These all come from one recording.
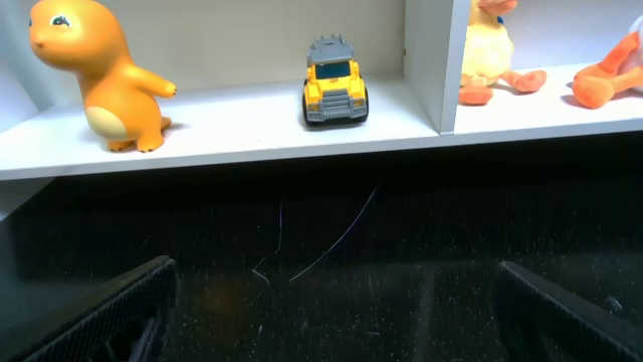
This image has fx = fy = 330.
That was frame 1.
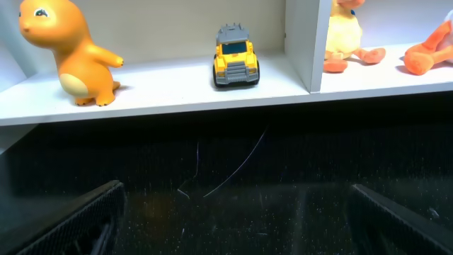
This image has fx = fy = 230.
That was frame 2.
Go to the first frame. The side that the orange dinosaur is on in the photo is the left.
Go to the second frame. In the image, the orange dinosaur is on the right.
